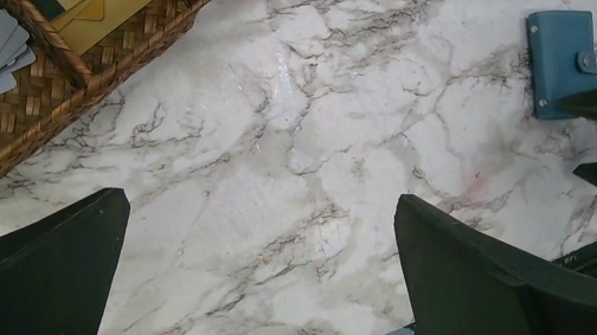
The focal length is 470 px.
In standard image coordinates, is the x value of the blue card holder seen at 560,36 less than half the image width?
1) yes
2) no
2) no
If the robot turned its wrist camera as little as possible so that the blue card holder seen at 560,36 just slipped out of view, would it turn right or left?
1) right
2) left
2) left
